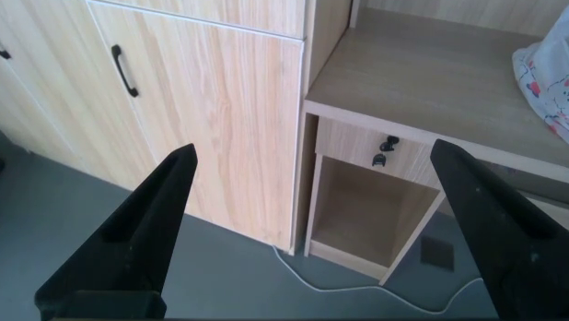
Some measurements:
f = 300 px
What is the direct line distance between pixel (238, 148) and pixel (214, 232)?
1: 33 inches
2: 50 inches
3: 22 inches
Answer:
3: 22 inches
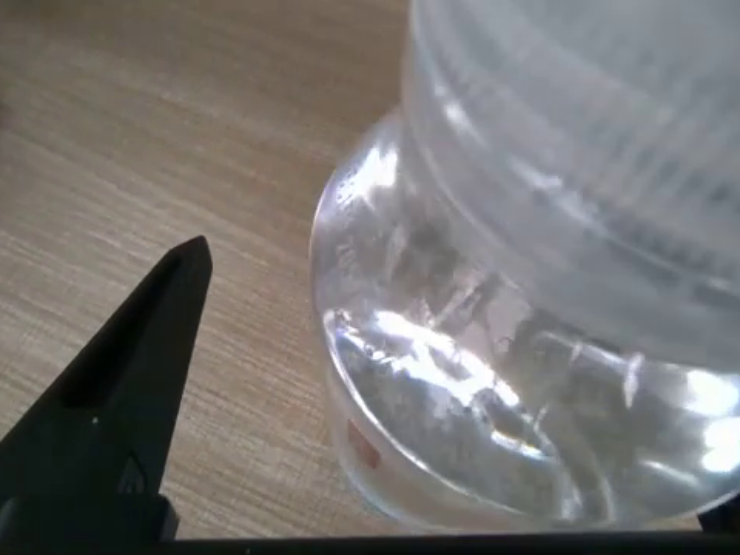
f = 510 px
What is the direct line distance between pixel (289, 87) and pixel (59, 85)?
1: 5 inches
2: 2 inches
Answer:
1: 5 inches
